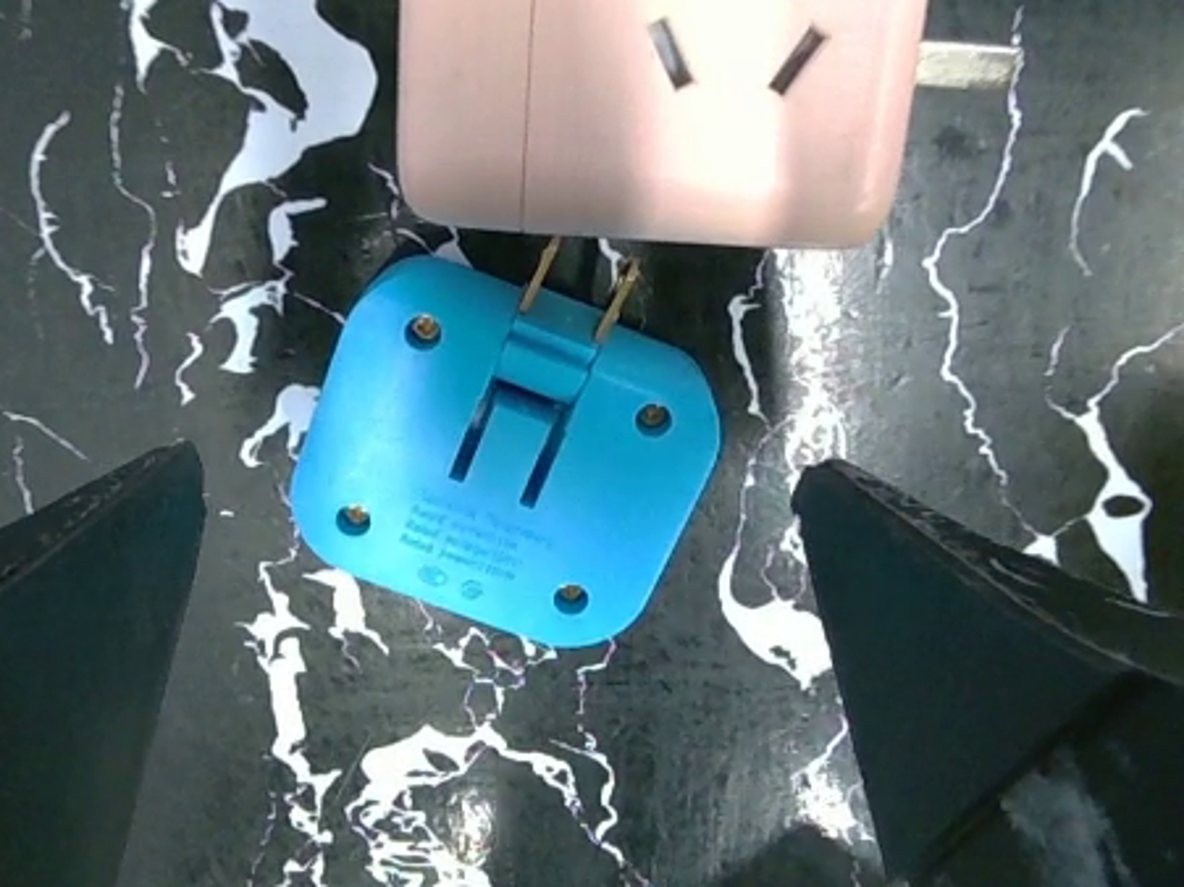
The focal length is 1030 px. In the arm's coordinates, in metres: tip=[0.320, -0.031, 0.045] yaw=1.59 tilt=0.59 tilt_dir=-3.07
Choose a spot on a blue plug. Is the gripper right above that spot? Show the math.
Blue plug: at (507, 452)
Where the gripper would land: (513, 428)
Error right in the picture ≈ -0.001 m
Error up in the picture ≈ -0.004 m
Picture right, in the arm's axes = (cos(yaw), sin(yaw)) = (cos(1.59), sin(1.59)) = (-0.019, 1.000)
Picture up, in the arm's axes = (-sin(yaw), cos(yaw)) = (-1.000, -0.019)
Move = error right × picture right + error up × picture up = -0.001 × (-0.019, 1.000) + (-0.004) × (-1.000, -0.019) = (0.004, -0.001) m
Target = tip + move = (0.320, -0.031) + (0.004, -0.001) = (0.324, -0.032) m
Distance to move = √(0.004² + (-0.001)²) = 0.004 m
Lined up (within 0.02 m)? 0.004 < 0.02, so yes
